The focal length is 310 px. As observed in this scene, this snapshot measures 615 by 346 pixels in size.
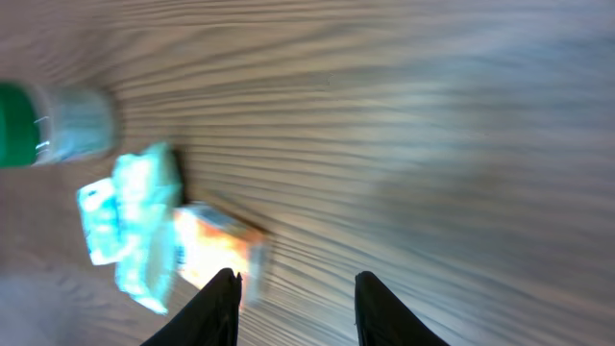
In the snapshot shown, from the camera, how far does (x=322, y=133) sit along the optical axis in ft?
0.63

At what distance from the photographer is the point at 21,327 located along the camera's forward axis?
1.559 feet

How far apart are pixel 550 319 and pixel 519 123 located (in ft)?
0.31

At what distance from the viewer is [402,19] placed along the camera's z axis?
161 millimetres

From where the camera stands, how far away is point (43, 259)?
40.8 centimetres

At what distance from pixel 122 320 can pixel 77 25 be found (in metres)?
0.30

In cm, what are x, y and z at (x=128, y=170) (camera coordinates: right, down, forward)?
(-14.0, -0.1, 24.6)

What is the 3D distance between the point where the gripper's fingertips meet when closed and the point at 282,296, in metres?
0.14

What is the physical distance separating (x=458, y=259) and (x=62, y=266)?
447mm

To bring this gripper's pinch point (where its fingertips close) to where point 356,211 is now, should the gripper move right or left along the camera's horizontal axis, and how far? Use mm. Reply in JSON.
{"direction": "right", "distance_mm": 31}

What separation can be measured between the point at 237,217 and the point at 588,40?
216 millimetres

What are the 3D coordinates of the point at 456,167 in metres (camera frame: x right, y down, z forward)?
(0.077, -0.002, 0.158)

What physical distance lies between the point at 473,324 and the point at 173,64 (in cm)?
26.7

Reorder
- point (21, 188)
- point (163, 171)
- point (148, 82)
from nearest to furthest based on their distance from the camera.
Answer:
point (163, 171) → point (148, 82) → point (21, 188)

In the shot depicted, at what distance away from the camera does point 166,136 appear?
0.852 ft

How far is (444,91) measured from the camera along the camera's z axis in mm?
156

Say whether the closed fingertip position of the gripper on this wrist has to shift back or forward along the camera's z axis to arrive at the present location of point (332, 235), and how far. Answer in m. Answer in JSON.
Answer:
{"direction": "forward", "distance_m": 0.101}

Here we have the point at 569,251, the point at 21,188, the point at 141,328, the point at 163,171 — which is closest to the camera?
the point at 569,251

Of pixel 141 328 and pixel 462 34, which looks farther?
pixel 141 328

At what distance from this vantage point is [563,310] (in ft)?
0.47

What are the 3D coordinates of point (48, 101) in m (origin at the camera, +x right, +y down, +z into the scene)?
(-0.196, -0.054, 0.236)

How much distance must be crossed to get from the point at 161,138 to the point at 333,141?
0.16m

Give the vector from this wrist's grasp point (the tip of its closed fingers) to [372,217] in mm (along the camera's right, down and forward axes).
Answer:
(40, -8, 88)

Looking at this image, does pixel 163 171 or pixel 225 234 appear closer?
pixel 225 234

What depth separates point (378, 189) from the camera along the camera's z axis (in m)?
0.18

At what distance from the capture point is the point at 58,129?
0.24 m

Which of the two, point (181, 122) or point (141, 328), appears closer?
point (181, 122)
